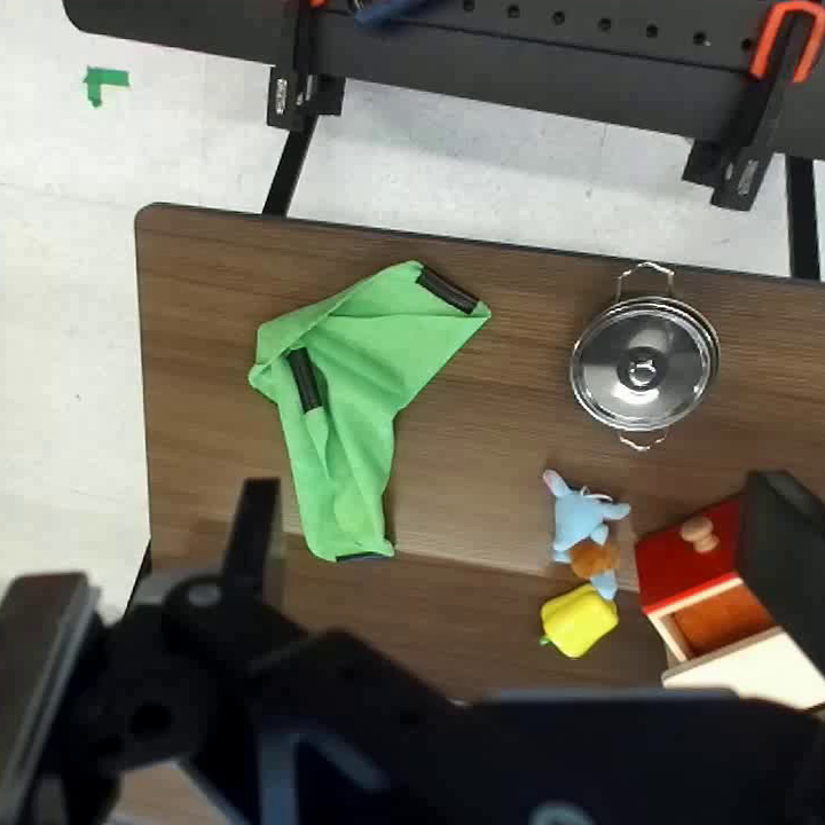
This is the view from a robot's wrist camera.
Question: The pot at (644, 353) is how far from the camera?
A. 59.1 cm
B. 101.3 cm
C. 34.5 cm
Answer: A

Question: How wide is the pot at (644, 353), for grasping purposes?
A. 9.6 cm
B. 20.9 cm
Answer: A

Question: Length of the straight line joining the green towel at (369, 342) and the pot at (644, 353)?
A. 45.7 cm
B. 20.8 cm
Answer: B

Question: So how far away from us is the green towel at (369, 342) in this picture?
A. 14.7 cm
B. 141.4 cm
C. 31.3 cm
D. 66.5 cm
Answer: D

